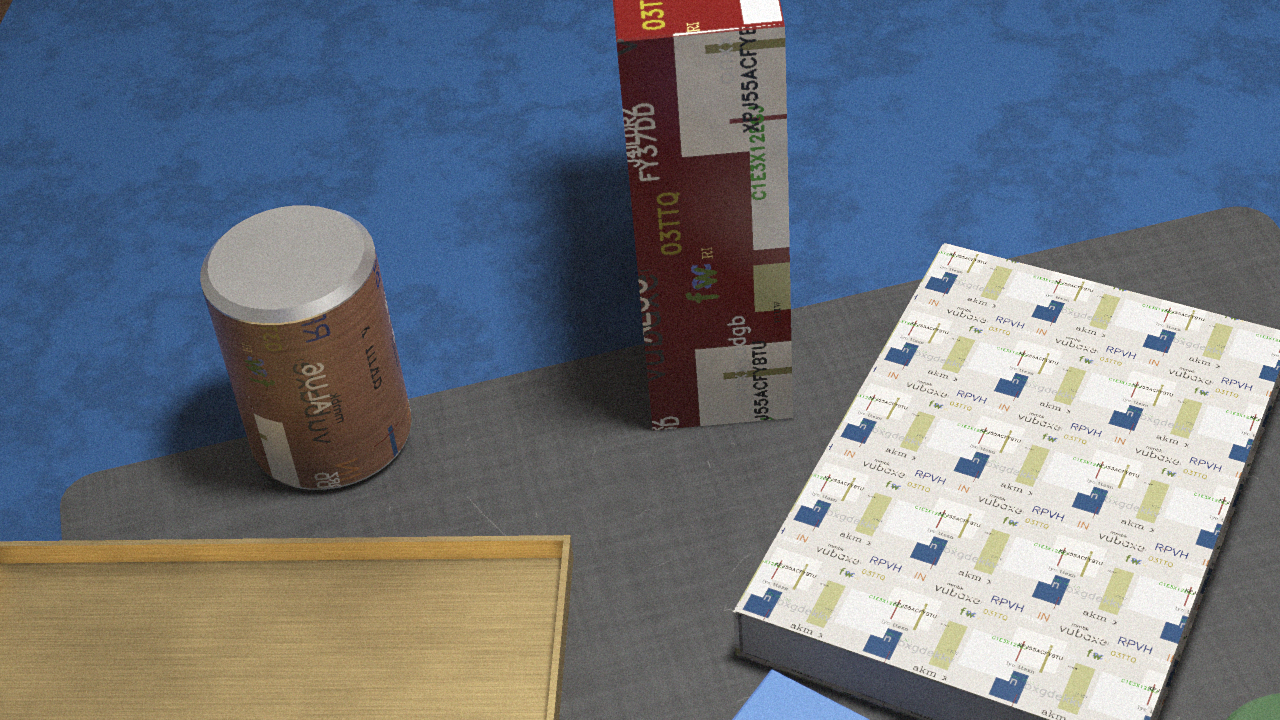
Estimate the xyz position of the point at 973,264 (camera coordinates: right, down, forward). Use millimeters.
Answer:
(155, -44, 905)

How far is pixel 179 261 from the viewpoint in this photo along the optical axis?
3.257 feet

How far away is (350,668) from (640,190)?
8.97 inches

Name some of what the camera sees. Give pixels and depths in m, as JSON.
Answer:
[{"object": "can", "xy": [308, 345], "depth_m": 0.806}]

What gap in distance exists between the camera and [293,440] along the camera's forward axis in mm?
845

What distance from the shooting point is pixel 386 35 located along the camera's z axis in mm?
1124

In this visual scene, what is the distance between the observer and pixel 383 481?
2.863 feet

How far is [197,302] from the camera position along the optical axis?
969 mm

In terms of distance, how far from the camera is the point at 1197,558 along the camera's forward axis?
773 millimetres

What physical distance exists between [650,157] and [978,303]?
19.5 centimetres

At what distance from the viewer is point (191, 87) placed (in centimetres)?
110.1

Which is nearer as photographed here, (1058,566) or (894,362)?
(1058,566)

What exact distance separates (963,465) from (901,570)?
63 millimetres

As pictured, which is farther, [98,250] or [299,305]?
[98,250]

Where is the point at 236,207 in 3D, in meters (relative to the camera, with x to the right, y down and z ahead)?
(-0.212, -0.080, 1.021)

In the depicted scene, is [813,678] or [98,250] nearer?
[813,678]

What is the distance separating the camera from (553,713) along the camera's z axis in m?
0.759

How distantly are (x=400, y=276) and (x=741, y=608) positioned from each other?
0.962ft
